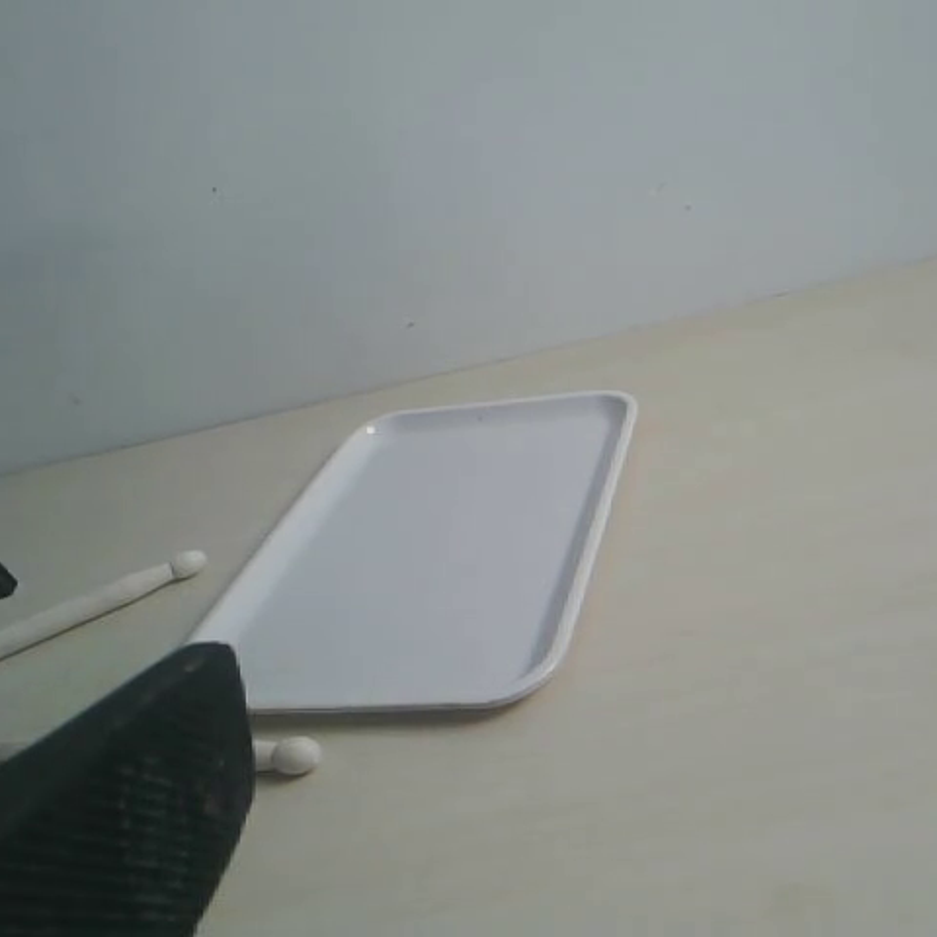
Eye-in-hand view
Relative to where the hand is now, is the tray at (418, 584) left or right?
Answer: Left.
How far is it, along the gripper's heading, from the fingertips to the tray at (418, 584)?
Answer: 32.9 cm.
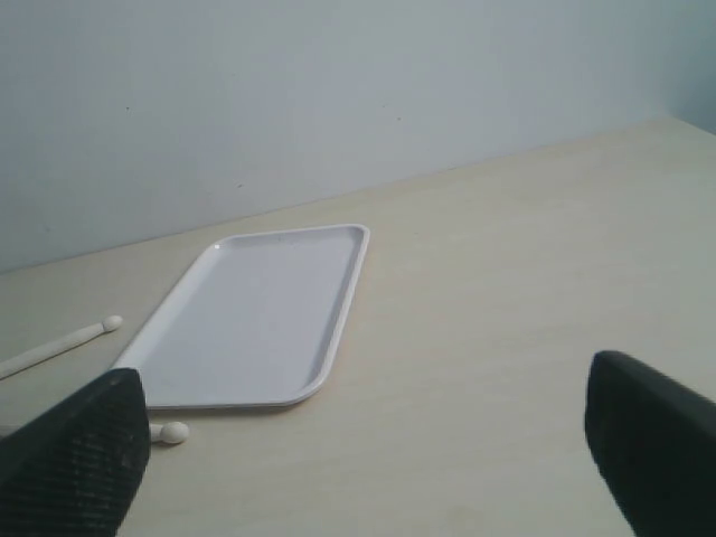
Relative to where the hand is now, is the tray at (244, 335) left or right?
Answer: Left.
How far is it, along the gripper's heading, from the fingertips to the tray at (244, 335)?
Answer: 33.0 cm.
